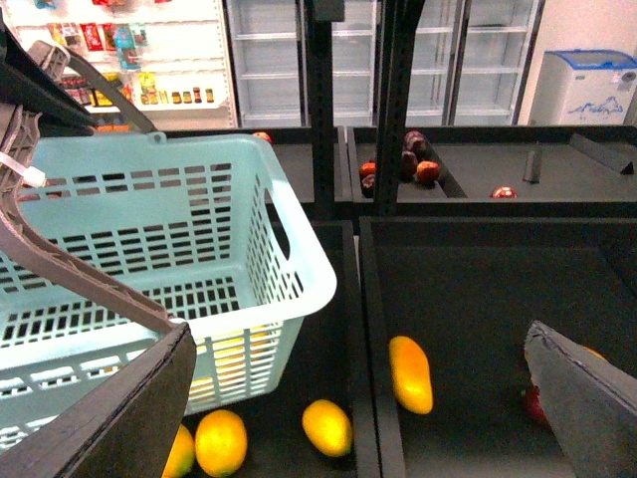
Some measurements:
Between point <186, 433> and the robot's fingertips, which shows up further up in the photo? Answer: the robot's fingertips
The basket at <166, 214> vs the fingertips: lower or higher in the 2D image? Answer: higher
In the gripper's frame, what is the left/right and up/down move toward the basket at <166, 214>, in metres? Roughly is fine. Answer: left by 0.20 m, down by 0.14 m
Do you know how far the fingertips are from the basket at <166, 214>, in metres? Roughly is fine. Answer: ~0.44 m
